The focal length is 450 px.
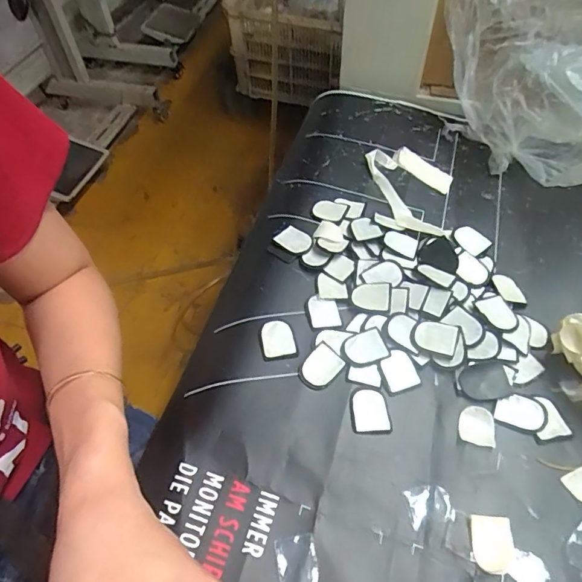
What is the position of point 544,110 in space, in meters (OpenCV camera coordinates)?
(0.241, -0.172, 0.427)

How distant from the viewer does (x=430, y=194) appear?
1.503 feet

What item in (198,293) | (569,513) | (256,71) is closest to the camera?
(569,513)

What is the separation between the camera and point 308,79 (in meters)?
1.351

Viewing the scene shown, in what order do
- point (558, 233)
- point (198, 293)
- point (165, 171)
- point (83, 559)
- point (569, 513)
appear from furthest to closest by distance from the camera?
point (165, 171) > point (198, 293) > point (558, 233) > point (569, 513) > point (83, 559)

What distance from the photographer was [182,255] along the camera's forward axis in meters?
1.319

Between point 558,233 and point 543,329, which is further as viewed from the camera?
point 558,233

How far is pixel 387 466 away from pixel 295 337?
115 millimetres

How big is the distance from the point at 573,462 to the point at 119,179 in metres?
1.506

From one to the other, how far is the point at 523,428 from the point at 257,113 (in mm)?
1500

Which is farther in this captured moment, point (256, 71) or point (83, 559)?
point (256, 71)

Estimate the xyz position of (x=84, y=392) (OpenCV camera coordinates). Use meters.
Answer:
(-0.126, 0.061, 0.273)

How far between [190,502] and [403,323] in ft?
0.659

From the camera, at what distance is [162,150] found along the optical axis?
1581 mm

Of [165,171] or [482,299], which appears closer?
[482,299]

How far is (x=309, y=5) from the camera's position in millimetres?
1353

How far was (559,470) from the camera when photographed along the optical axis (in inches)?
11.59

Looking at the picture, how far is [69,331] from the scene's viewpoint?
12.53 inches

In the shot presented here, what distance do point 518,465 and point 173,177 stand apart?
1.429 meters

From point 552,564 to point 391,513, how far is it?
0.094m

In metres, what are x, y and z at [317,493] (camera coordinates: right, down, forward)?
(0.017, 0.131, 0.290)

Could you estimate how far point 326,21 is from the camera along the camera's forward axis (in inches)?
48.40

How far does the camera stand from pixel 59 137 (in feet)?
0.987
